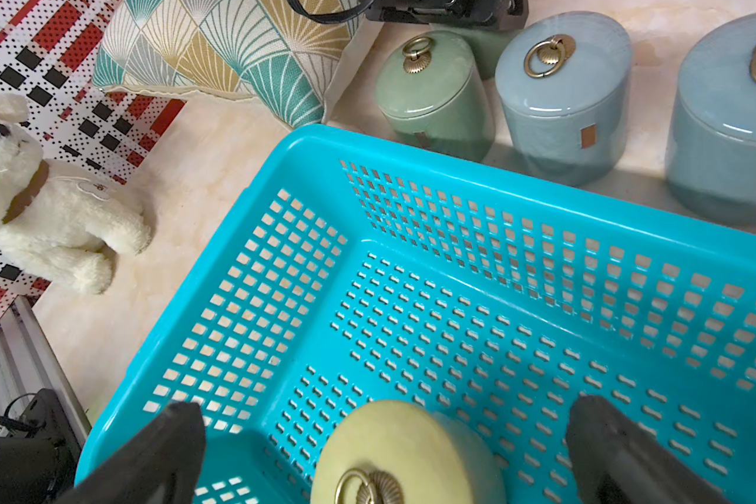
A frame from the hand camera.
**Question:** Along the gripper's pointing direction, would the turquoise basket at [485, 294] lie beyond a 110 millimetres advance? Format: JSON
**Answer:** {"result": true}

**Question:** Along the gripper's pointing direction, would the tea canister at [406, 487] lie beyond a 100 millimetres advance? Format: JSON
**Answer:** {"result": false}

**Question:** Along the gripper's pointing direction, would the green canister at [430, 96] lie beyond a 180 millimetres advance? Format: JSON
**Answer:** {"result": true}

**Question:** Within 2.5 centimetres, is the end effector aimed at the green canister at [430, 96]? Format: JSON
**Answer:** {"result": false}

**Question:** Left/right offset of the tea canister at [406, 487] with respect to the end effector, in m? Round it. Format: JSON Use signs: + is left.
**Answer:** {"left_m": -0.01}

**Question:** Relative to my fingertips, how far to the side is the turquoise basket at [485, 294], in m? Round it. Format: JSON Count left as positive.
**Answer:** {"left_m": -0.07}

